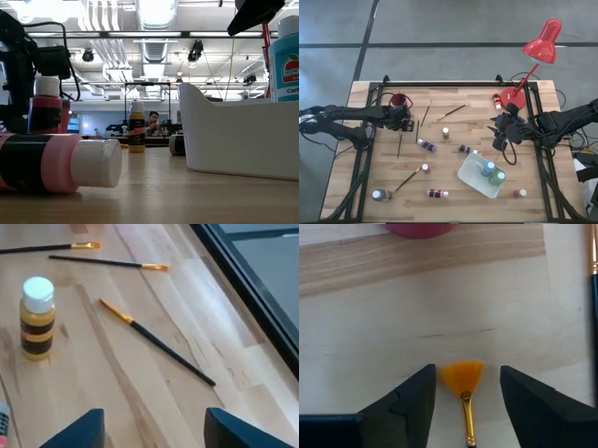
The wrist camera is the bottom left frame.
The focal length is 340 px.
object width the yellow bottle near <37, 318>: 3.2 cm.
